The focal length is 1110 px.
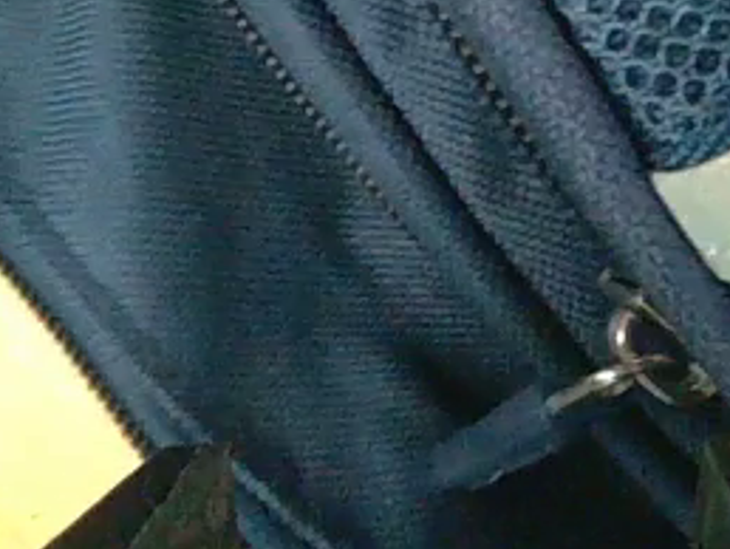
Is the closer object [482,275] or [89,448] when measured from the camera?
[482,275]

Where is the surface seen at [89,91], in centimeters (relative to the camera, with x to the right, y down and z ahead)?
(-3.0, -2.0, 12.2)

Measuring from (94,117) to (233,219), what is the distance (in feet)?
0.062

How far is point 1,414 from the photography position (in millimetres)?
182

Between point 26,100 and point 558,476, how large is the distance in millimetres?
72

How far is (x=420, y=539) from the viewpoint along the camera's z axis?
0.123 metres

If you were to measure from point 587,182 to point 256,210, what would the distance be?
53 millimetres

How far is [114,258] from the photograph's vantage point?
126 millimetres

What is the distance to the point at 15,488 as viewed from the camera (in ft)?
0.603

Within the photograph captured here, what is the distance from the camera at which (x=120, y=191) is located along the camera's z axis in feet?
0.406

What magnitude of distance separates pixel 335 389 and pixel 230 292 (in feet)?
0.051

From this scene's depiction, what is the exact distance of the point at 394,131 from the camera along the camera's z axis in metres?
0.106

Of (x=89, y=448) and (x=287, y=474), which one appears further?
(x=89, y=448)

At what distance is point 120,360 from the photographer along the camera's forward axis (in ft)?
0.422

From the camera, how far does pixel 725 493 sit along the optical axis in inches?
3.34

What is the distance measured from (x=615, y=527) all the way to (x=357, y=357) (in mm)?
33

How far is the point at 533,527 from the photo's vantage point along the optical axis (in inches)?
4.83

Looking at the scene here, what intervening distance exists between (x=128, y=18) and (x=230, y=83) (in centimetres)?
1.3

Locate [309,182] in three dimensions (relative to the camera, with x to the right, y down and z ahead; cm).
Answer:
(-0.6, -1.0, 12.3)

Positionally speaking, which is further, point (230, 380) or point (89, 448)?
point (89, 448)

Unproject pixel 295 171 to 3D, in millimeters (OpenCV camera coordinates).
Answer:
(-8, -11, 123)
